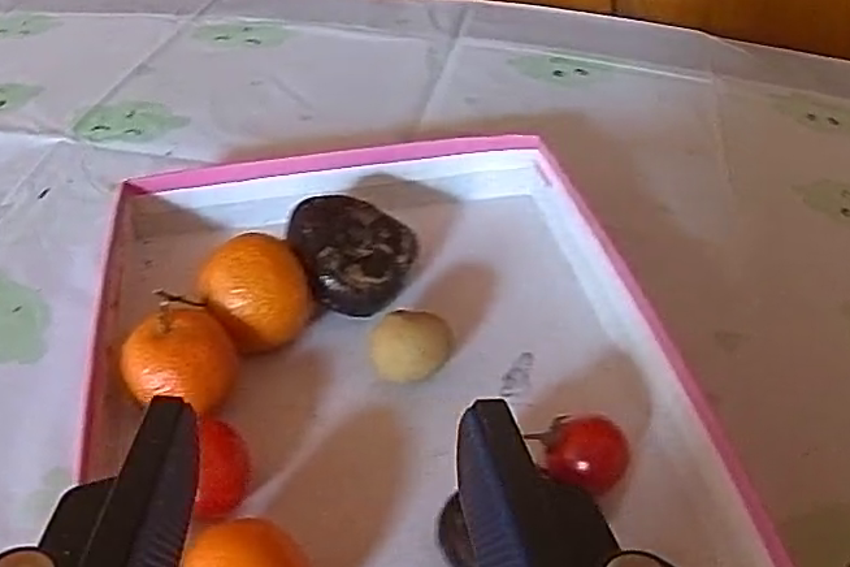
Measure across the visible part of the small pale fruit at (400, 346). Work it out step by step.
Physical span: about 2.8 cm
Edges: (369, 346), (451, 346)
Span in the image = 451 - 369 = 82 px
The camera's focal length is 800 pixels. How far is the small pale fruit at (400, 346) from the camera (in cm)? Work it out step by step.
Distance = focal length * physical span / span in the image = 800 * 2.8 / 82 = 27.3 cm
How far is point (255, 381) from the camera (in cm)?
28.1
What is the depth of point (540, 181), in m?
0.349
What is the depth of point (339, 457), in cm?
25.2
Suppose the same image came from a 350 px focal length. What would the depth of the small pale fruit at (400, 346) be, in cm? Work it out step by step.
Distance = focal length * physical span / span in the image = 350 * 2.8 / 82 = 12.0 cm
